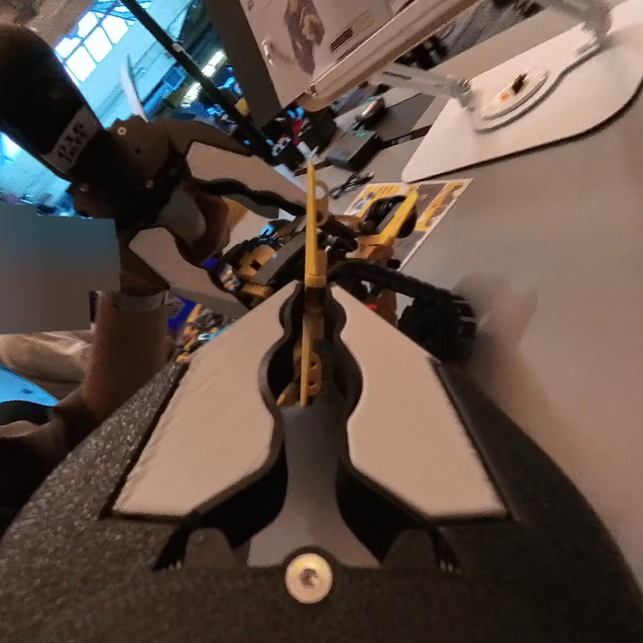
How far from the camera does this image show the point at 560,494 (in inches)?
2.64

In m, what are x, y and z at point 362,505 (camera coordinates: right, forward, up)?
(0.007, 0.073, -0.034)

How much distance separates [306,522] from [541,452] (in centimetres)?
22.6

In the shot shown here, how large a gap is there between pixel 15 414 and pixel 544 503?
63.05 inches

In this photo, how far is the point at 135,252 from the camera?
0.816 feet

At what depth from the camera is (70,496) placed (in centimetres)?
6.5

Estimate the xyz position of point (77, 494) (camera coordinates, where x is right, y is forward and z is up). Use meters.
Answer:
(-0.041, 0.066, -0.029)

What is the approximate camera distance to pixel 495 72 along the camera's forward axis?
452 mm

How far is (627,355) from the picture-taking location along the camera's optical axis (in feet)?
0.612

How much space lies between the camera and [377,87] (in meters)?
2.975

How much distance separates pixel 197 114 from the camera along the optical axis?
4935 mm

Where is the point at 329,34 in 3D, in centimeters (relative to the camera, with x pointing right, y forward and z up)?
(0.6, 33.5, 23.9)

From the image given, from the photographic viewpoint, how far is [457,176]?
38.7 centimetres

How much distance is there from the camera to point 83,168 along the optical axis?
0.257 metres

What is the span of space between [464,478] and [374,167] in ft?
1.780
